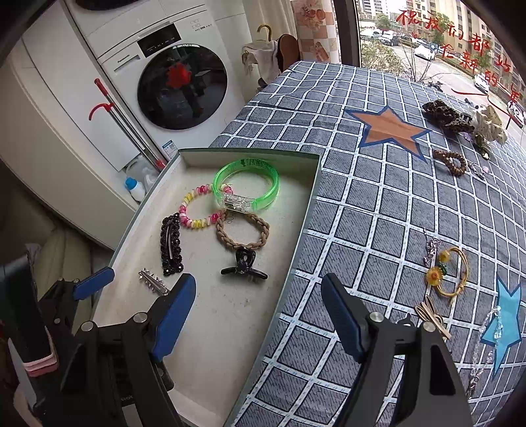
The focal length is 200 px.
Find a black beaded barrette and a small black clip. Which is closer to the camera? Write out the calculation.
Black beaded barrette: at (170, 243), depth ≈ 22.3 cm
Small black clip: at (245, 257), depth ≈ 18.7 cm
Depths: 18.7 < 22.3
Closer: small black clip
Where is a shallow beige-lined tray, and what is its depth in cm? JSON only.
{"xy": [210, 361], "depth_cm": 15.6}
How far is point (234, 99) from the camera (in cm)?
104.6
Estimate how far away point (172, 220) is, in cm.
24.1
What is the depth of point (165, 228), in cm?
23.7
